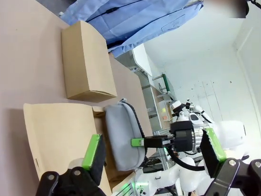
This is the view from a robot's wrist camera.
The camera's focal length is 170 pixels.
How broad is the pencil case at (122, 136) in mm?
My estimate is 103 mm.

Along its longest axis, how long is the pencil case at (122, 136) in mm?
I'd put the pencil case at (122, 136) at 203 mm.

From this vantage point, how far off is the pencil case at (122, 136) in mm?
I'd say 493 mm.

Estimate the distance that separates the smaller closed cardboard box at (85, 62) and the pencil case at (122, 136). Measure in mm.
Around 239 mm.

